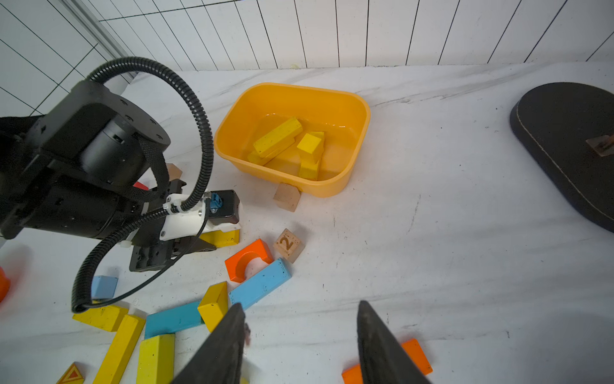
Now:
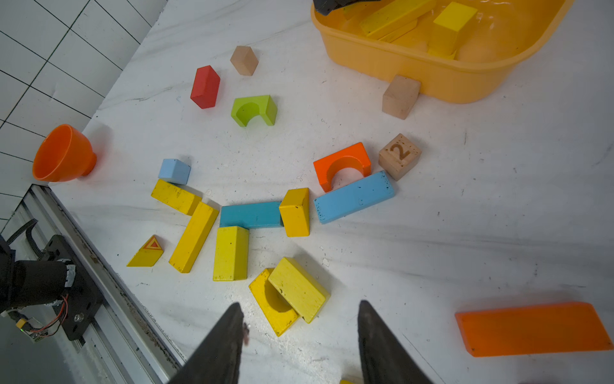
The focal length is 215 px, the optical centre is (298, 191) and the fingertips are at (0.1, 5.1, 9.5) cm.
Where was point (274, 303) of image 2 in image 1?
out of view
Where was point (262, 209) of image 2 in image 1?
[185, 310]
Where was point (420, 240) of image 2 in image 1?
[313, 312]
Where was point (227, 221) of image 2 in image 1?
[152, 331]
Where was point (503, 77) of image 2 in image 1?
[349, 176]
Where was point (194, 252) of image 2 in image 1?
[118, 371]
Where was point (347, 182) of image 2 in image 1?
[256, 270]
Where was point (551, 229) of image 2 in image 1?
[391, 284]
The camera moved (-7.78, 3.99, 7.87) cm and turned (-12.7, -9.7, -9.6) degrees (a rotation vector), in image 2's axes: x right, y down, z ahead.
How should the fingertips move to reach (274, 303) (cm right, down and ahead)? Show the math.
Same point in image 1: out of view, so can't triangulate
Depth ~ 23.1 cm
Right of the camera ~ -2.5 cm
Down from the camera ~ 11.2 cm
From the fingertips = (right, down, depth) - fingertips = (-2.5, 11.2, 23.1) - (0.1, 5.1, 9.5) = (-2.6, 6.1, 13.6) cm
Between the fingers? no
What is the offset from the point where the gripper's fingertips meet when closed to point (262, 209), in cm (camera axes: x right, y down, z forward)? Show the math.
Same point in image 1: (185, 310)
Lens distortion: small
With the camera's turn undone = (185, 310) rotated by (12.7, 9.7, 9.6) degrees = (223, 234)
Parallax in x = 223 - 262 = -39 px
Pixels from centre = 223 - 298 = -75 px
Depth = (focal length * move right - pixels from centre * move ahead) / parallax = (215 * (-7.78) - (-75) * 7.87) / (-39) = (-1672.7 - (-590.25)) / (-39) = -1082.45 / (-39) = 27.8 cm
Right of the camera ~ -4.6 cm
Down from the camera ~ 2.1 cm
From the fingertips = (right, down, depth) - fingertips = (-4.6, 2.1, 27.8) - (0.1, 5.1, 9.5) = (-4.7, -3.0, 18.3) cm
Between the fingers? no
